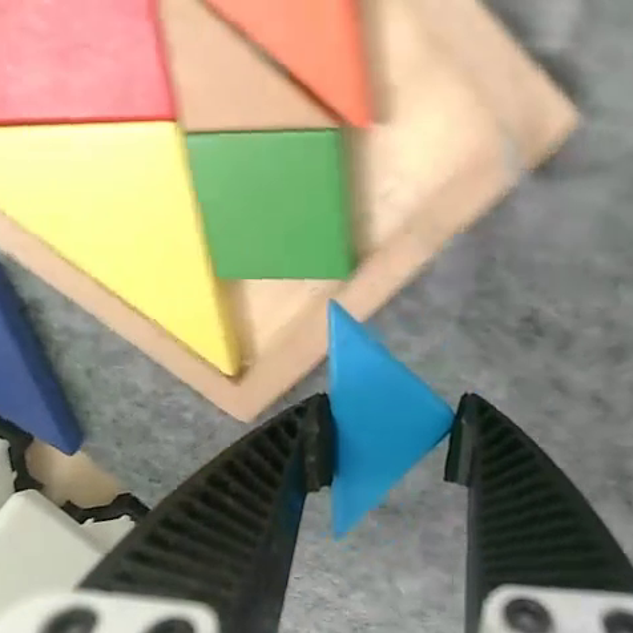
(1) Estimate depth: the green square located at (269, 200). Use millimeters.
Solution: about 139 millimeters
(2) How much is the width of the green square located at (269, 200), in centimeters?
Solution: about 4 centimeters
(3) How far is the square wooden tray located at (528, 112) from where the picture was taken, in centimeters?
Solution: about 13 centimeters
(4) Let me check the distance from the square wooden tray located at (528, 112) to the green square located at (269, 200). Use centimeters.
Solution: about 6 centimeters
